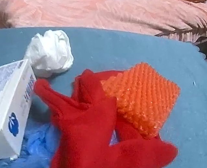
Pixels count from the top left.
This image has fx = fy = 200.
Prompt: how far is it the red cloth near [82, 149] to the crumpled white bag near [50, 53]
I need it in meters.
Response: 0.135 m

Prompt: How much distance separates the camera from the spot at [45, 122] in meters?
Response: 0.181 m

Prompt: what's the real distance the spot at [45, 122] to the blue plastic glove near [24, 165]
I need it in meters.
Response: 0.069 m

